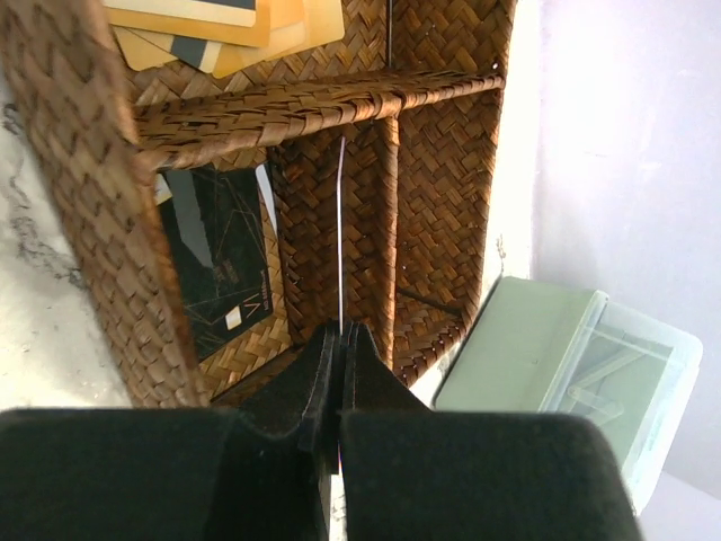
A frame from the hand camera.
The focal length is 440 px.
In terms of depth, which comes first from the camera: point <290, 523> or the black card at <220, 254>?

Point <290, 523>

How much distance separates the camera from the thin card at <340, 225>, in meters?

About 0.196 m

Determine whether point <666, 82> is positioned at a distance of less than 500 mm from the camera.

Yes

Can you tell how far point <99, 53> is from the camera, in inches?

About 3.5 in

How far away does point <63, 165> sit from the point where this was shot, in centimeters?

About 12.4 cm

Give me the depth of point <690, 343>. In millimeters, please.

About 429 mm

